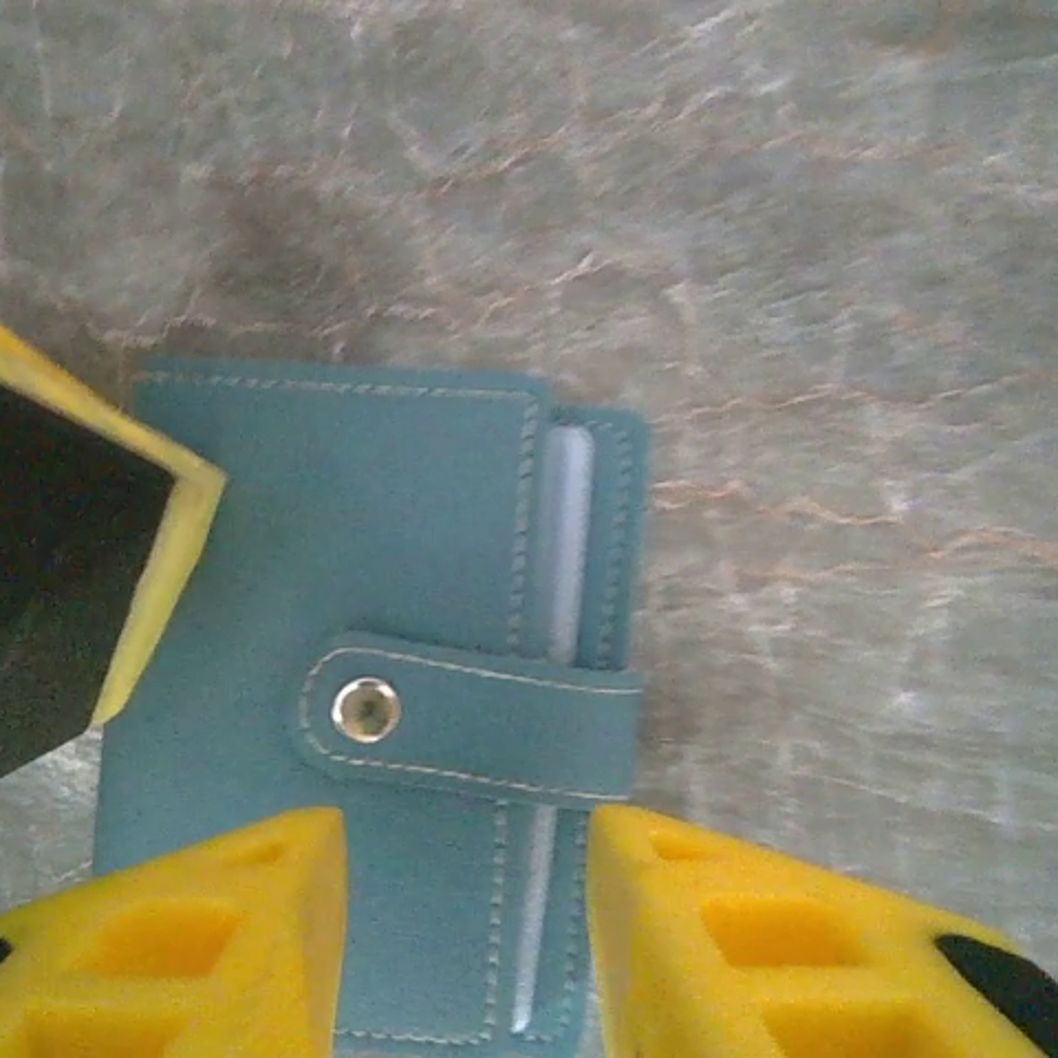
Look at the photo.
The card holder is how far from the camera?
A. 0.069 m
B. 0.132 m
-> B
How wide is the small metal stud where the fingers would close on it?
-> 0.010 m
How far is the small metal stud from where the picture was taken?
A. 0.016 m
B. 0.132 m
C. 0.065 m
D. 0.033 m
-> B
